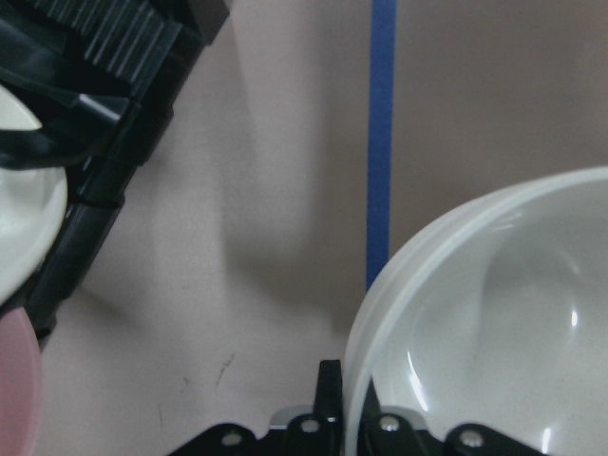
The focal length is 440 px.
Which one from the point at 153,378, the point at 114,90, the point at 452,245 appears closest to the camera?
the point at 452,245

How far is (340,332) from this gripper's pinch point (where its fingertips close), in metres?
0.040

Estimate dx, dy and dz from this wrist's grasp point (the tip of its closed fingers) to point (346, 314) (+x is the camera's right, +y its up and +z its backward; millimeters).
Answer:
(5, 19, -37)

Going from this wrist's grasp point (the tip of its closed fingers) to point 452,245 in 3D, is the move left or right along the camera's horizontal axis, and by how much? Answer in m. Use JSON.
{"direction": "right", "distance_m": 0.032}

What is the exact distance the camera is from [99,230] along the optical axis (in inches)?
7.05

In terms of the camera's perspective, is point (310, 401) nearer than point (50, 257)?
No

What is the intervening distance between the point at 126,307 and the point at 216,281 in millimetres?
42

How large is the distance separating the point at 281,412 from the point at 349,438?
20 mm

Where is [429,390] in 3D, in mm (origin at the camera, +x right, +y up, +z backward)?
(56, -73, -199)

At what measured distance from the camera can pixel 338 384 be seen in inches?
5.48

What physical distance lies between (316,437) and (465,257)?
10.7cm

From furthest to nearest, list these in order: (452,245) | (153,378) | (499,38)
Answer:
(153,378) → (499,38) → (452,245)

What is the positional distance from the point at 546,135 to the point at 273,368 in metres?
0.157

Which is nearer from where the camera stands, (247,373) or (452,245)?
(452,245)

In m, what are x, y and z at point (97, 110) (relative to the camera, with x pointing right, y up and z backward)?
(-0.073, 0.041, -0.153)

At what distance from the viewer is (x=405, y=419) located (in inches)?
4.55

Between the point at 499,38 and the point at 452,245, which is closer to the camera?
the point at 452,245

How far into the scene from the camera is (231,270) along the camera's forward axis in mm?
194

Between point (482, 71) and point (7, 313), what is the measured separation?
206mm

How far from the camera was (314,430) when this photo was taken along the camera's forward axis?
11.0 centimetres

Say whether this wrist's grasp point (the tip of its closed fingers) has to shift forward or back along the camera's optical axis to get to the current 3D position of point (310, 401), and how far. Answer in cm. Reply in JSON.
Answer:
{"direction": "forward", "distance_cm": 4.4}

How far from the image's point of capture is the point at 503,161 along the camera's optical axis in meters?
0.188

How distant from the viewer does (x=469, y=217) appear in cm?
13.9

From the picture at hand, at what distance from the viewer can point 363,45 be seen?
180 mm

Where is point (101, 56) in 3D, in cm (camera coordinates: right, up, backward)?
(-7.7, 6.5, -16.5)

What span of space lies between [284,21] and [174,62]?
47 millimetres

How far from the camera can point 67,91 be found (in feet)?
0.506
